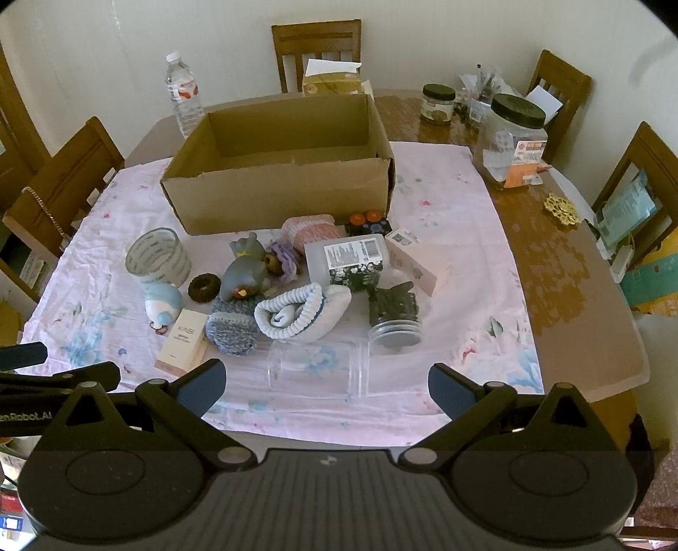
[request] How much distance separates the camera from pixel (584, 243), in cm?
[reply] Somewhere near 38 cm.
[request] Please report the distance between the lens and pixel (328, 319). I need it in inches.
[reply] Somewhere near 12 in.
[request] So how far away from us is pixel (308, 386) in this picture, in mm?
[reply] It's about 298 mm away.
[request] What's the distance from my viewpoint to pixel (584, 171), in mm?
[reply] Approximately 927 mm.
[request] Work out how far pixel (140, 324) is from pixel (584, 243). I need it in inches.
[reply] It's about 26 in.
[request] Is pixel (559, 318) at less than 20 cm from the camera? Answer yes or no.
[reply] no
